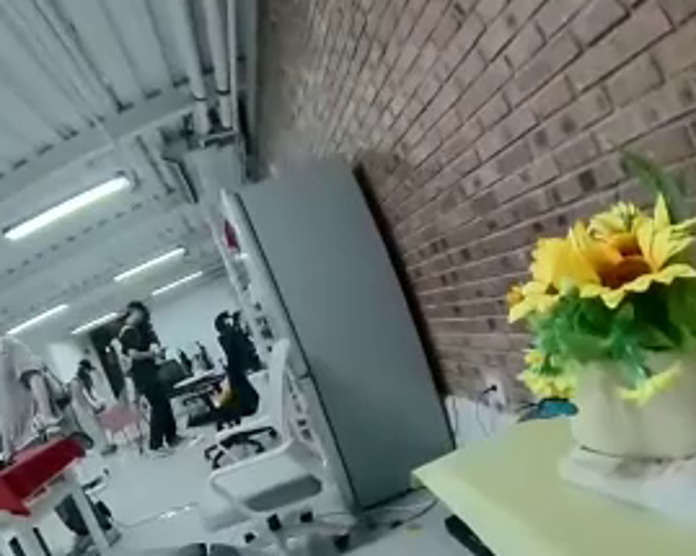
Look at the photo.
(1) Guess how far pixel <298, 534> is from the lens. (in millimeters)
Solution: around 1479 millimeters
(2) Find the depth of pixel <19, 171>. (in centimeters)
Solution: around 241.0 centimeters
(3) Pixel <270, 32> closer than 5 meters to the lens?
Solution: yes
